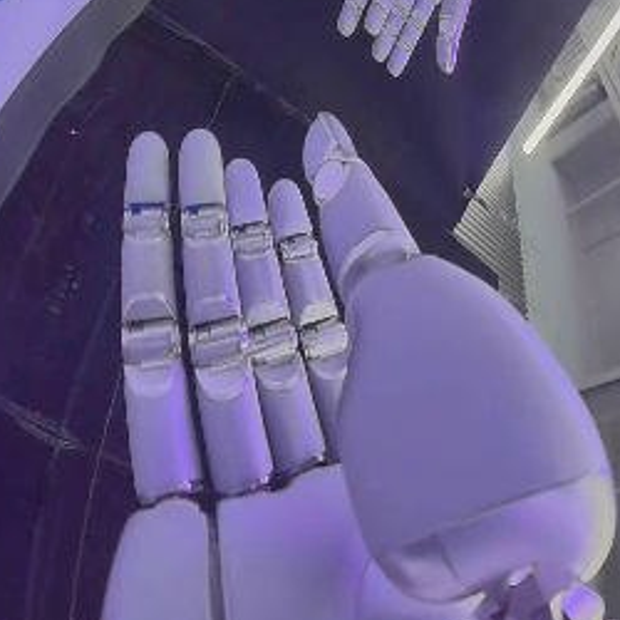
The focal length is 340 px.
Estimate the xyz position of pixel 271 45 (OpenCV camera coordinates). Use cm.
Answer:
(-11.7, -50.7, 72.0)

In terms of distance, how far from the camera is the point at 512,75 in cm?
90.5

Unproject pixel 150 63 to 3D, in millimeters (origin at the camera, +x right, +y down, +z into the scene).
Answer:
(-388, -426, 649)

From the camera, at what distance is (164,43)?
2.117ft

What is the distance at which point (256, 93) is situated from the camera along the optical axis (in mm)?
769

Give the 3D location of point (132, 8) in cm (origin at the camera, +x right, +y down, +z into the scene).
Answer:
(-21.7, -25.5, 29.5)

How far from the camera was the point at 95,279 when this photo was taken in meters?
0.710

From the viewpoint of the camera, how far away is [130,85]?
0.647 metres

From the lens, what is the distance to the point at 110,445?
679 mm

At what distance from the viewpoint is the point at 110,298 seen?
2.386 feet

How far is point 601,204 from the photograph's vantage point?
2036 millimetres

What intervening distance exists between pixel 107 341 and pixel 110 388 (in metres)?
0.083

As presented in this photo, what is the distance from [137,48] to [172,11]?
103 mm

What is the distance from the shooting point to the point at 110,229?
71.8cm

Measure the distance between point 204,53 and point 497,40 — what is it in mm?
935
